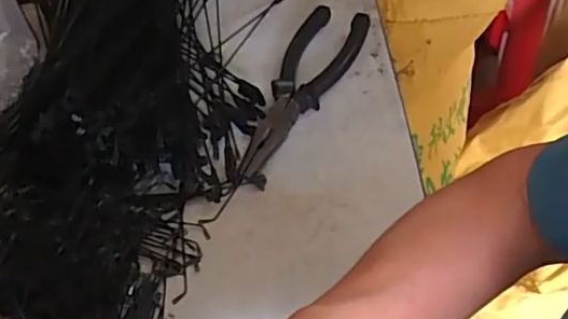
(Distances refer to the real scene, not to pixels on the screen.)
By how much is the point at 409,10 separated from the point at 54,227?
0.392 meters

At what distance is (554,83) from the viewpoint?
33.87 inches

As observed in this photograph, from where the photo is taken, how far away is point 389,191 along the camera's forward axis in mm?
430

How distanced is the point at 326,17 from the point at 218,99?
12.3 centimetres

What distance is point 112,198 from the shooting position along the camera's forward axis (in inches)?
16.83

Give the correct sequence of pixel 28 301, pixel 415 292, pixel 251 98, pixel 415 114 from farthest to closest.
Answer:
pixel 415 114 > pixel 251 98 > pixel 28 301 > pixel 415 292

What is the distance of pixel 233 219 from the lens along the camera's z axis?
0.427 m

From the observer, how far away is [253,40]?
1.713ft

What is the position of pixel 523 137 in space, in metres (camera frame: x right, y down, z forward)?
(0.345, -0.030, 0.893)

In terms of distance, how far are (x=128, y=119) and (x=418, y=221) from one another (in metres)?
0.219

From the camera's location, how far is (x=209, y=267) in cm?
40.3

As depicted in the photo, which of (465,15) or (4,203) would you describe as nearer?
(4,203)

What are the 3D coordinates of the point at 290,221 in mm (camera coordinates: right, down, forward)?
(4, 44, 420)

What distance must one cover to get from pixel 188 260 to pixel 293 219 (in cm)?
7.8

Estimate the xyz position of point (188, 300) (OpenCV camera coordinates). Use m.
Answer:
(-0.063, 0.093, 0.389)

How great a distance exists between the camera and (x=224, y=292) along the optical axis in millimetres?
391

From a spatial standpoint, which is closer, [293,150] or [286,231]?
[286,231]

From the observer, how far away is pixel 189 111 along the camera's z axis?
47.4 centimetres

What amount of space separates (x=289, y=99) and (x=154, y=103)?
10.2 centimetres

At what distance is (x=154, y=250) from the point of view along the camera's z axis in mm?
408

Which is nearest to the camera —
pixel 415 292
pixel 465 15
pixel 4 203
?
pixel 415 292

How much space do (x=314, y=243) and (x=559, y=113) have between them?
59.5 cm
